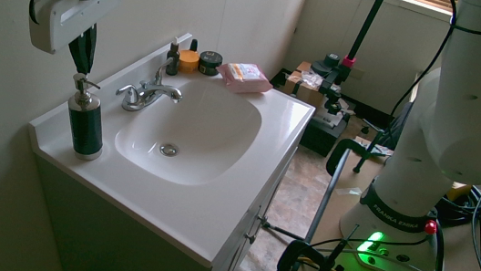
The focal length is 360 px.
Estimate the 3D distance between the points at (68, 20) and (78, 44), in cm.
6.6
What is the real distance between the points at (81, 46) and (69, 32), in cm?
6.1
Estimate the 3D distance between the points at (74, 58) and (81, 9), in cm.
10.8
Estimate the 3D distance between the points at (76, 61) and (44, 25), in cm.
14.1
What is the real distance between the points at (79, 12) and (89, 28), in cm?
6.0
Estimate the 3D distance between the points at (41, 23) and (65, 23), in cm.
3.8
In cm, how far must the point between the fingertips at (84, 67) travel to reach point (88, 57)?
2.3
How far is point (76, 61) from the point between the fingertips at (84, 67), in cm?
3.1
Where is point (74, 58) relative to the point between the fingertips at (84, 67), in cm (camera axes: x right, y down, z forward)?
-0.8, -0.9, -3.4
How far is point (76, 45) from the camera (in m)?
0.600
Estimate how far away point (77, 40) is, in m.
0.589
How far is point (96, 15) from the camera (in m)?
0.594
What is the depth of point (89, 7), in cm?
56.8
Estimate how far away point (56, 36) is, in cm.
52.0
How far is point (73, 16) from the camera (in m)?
0.539
